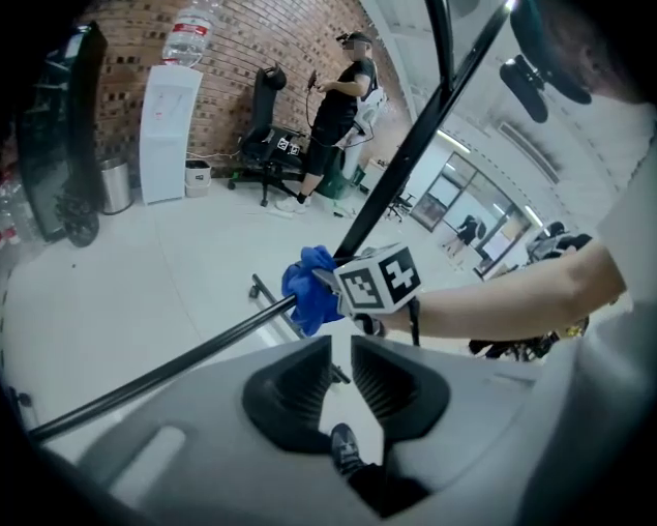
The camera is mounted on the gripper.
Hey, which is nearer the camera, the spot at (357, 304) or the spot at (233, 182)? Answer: The spot at (357, 304).
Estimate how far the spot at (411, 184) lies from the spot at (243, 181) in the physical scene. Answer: About 4.30 m.
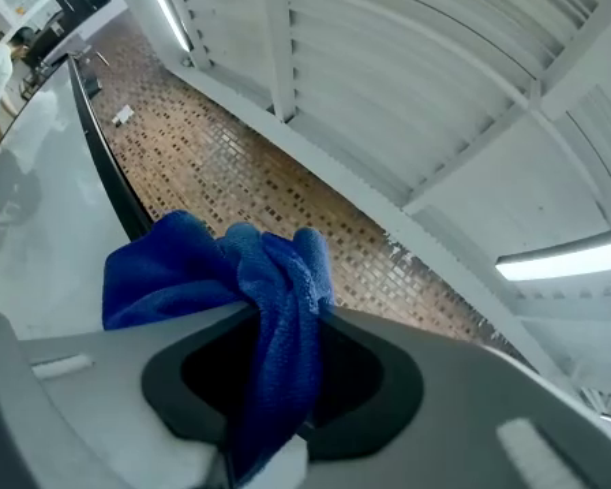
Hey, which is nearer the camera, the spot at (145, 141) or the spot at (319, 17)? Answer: The spot at (319, 17).
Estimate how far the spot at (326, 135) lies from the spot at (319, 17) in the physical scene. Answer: About 1.03 m.
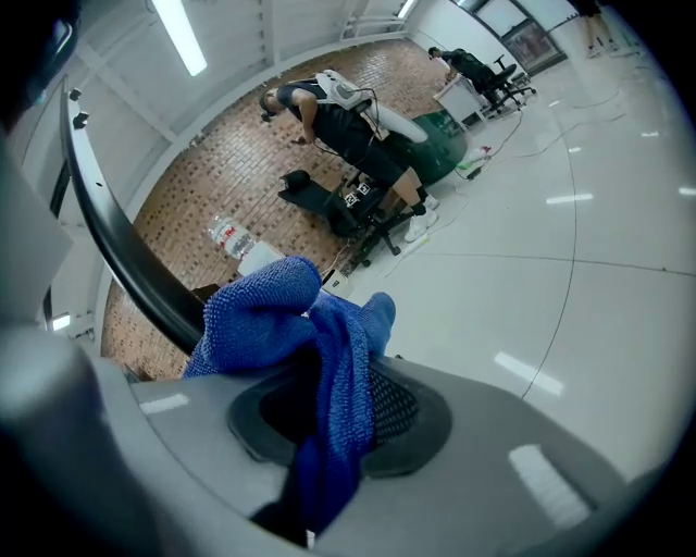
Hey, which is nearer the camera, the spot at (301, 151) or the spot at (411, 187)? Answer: The spot at (411, 187).
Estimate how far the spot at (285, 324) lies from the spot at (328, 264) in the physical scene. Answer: About 1.50 m.
